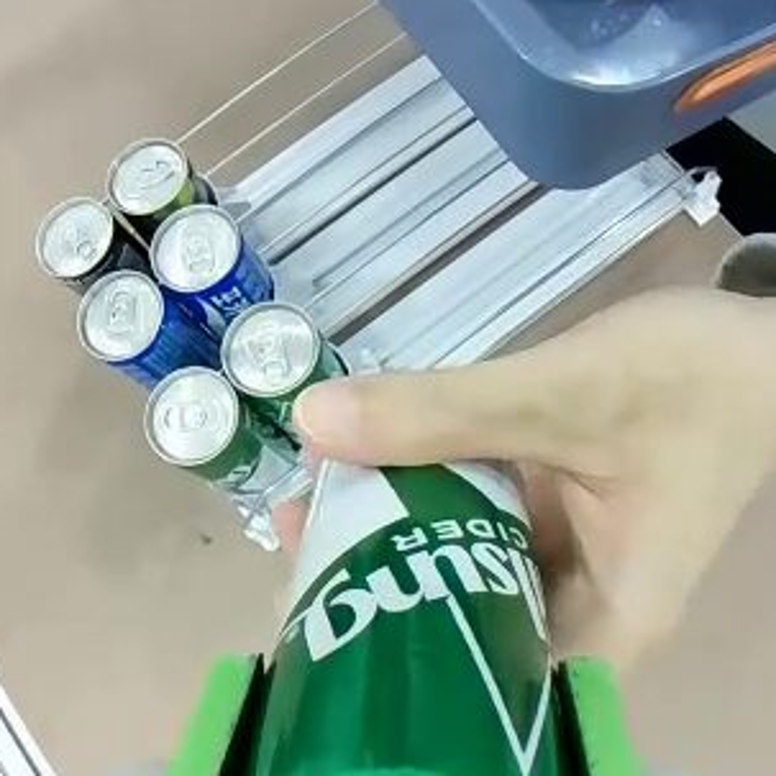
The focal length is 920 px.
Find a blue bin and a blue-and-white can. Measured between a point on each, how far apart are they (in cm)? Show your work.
Blue bin: pixel (585, 93), depth ≈ 31.7 cm
Blue-and-white can: pixel (203, 259), depth ≈ 48.2 cm
Difference across the image ≈ 17.5 cm
Depth difference = 48.2 - 31.7 = 16.5 cm
Distance = sqrt(difference across the image^2 + depth difference^2) = sqrt(17.5^2 + 16.5^2) = 24.1 cm
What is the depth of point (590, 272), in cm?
59.2
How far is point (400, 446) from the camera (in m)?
0.168
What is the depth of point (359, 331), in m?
0.606
